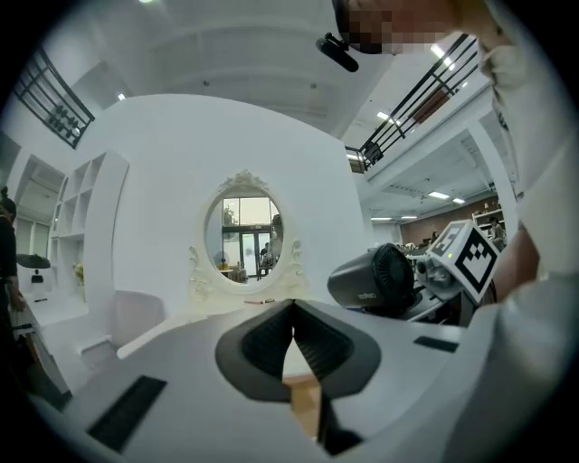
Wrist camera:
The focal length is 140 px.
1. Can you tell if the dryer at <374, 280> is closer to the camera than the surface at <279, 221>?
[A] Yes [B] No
[A] Yes
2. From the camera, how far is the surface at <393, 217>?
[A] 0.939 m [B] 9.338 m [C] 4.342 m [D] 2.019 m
[C] 4.342 m
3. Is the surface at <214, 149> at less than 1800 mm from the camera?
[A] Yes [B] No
[A] Yes
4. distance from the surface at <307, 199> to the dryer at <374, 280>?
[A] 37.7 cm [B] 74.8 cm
[B] 74.8 cm
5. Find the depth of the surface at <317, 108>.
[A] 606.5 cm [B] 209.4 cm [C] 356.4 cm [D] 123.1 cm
[C] 356.4 cm
